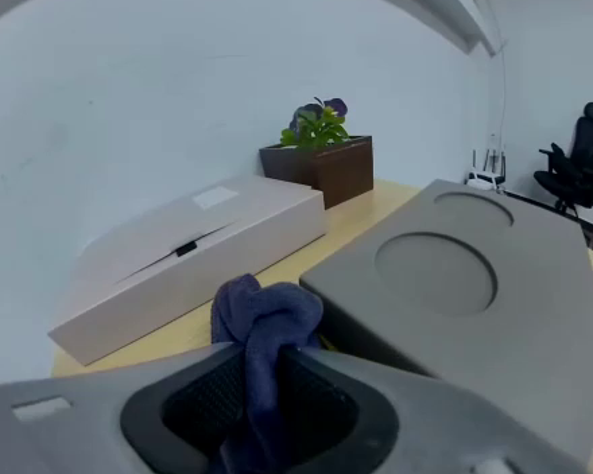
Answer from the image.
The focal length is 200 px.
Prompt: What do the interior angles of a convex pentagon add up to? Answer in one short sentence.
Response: They add up to 540 degrees.

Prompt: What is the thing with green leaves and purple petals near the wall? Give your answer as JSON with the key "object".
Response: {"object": "flowering plant"}

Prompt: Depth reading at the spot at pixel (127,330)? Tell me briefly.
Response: I'd say 14.1 centimetres.

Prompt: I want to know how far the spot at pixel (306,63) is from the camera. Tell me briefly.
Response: Somewhere near 42.3 centimetres.

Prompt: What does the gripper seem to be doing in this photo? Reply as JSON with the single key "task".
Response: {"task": "holding and moving a dark blue cloth over a table"}

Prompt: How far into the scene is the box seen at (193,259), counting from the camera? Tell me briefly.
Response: Maybe 16.8 centimetres.

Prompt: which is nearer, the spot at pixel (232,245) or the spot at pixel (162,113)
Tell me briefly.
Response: It looks like the spot at pixel (232,245) is nearer.

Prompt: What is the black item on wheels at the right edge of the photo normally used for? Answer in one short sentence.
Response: It is an office chair, normally used for sitting at a desk.

